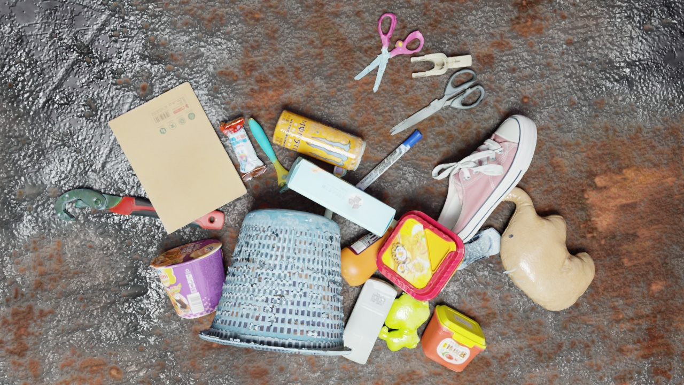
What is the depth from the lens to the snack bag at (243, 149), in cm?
81.1
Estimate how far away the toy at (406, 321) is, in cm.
85.1
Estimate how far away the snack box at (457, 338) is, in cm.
83.9
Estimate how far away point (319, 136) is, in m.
0.773
